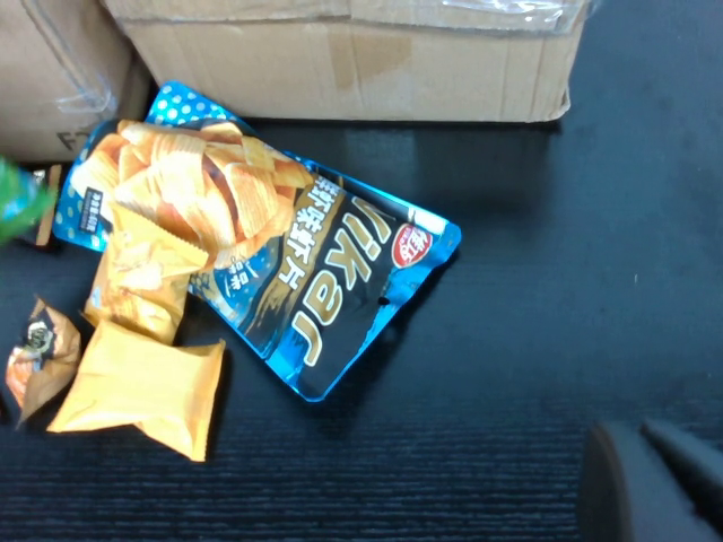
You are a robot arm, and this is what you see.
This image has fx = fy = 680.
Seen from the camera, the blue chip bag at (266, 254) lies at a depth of 16.1 in.
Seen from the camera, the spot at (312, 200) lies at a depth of 16.3 in.
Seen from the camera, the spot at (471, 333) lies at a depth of 16.4 in.
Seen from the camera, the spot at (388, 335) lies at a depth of 16.5 in.
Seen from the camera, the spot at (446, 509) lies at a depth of 14.7 in.
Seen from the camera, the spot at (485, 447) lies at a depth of 15.2 in.
